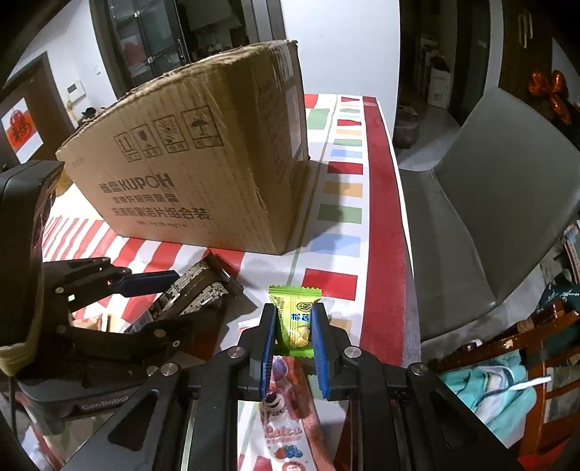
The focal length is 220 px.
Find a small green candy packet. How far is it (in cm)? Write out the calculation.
Location: (295, 319)
Opposite edges: (290, 355), (295, 286)
Size in pixels = sqrt((295 - 290)**2 + (355 - 286)**2) = 69 px
True size ~ 3.8 cm
Depth = focal length * true size / size in pixels = 220 * 3.8 / 69 = 12.1 cm
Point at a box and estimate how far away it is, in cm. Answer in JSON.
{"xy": [203, 166], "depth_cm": 11.2}
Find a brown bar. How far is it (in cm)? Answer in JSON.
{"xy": [196, 286], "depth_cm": 15.2}
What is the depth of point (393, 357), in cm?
12.8
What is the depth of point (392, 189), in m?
0.218
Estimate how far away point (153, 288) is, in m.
0.152
